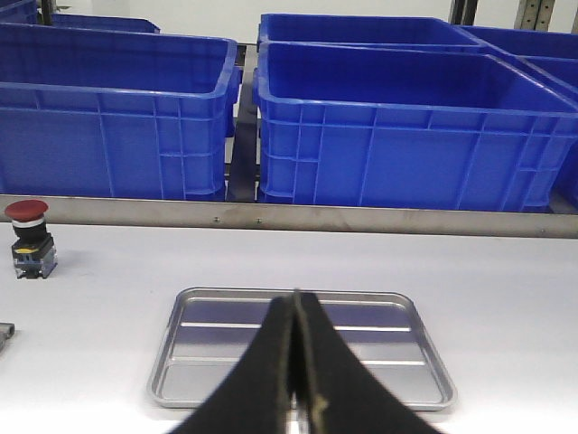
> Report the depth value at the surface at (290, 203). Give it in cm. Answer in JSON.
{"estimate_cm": 61.3}
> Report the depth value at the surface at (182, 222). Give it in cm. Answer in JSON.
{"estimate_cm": 60.5}
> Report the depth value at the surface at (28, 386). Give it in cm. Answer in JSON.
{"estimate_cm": 34.2}
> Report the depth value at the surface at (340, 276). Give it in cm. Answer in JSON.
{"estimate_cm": 51.0}
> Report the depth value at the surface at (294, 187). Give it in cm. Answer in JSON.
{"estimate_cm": 60.0}
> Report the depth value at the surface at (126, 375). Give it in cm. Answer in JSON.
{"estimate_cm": 35.7}
